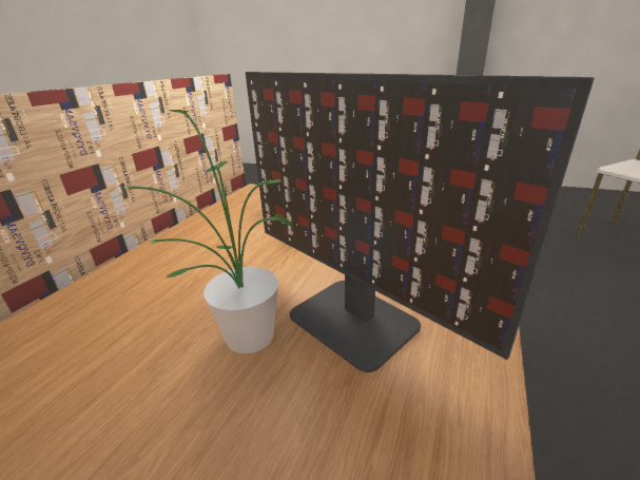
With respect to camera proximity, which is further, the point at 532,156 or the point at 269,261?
the point at 269,261

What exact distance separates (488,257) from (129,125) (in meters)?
0.951

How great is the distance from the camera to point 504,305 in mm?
430

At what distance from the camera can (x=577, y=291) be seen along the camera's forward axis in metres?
1.764

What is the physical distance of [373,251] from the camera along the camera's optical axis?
0.568 meters

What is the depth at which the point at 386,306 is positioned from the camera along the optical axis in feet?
2.312

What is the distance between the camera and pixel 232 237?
560 mm

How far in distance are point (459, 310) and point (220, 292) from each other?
0.379 m

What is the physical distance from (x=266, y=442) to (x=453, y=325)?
1.013 feet

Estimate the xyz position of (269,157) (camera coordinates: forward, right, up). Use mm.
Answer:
(692, -101, 164)

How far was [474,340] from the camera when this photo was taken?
48.2cm

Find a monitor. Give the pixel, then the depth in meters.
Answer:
(413, 196), 0.473 meters

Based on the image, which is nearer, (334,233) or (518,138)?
(518,138)

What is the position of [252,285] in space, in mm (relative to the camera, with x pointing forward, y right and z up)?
(608, -118, -79)

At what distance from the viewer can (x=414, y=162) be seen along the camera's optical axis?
0.453 metres

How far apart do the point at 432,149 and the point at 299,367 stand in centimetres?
40.4

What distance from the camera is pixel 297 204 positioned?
67.6 cm

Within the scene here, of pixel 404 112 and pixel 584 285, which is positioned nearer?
pixel 404 112
